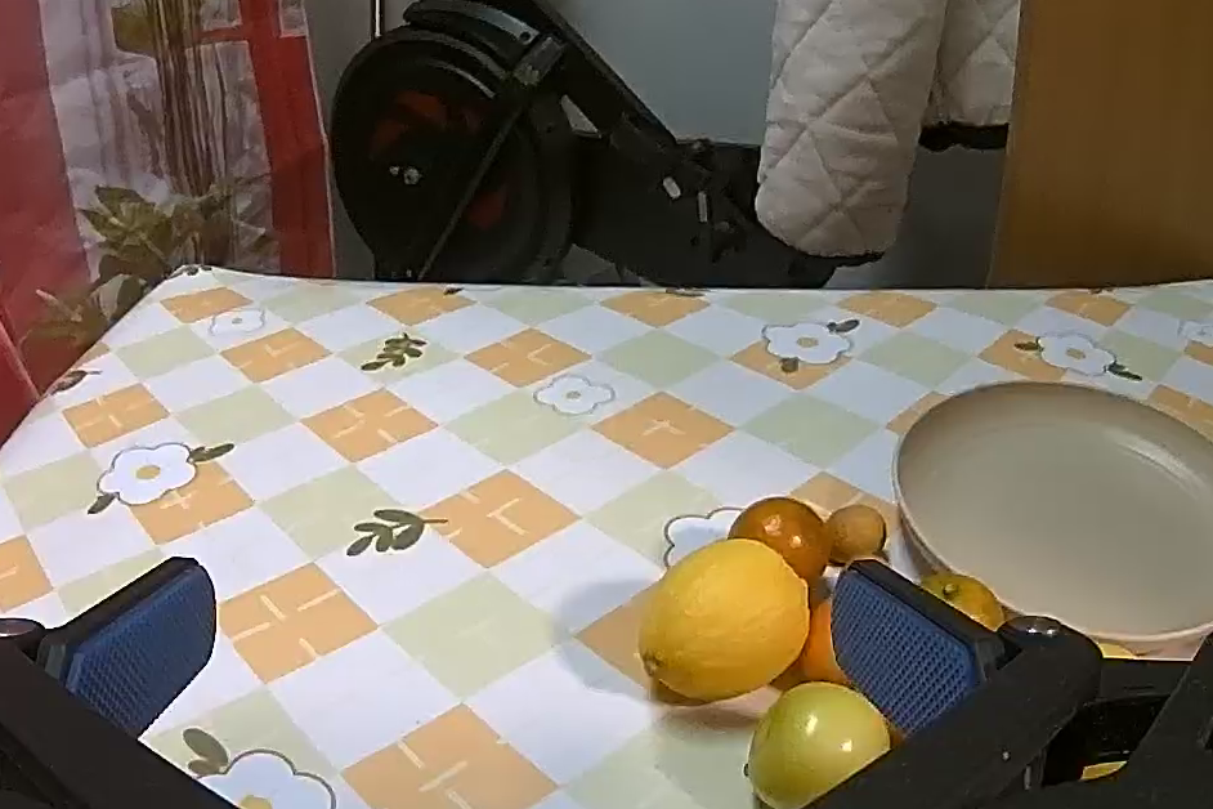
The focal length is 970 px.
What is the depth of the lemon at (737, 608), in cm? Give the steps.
Actual size ≈ 6.2 cm
Opposite edges: (657, 683), (786, 564)
Size in pixels = √((786 − 657)² + (683 − 564)²) = 176 px
Distance = focal length × actual size ÷ size in pixels = 970 × 6.2 ÷ 176 = 34.2 cm
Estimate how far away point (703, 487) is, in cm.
45.6
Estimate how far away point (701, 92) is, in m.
1.499
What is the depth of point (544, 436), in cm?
50.2
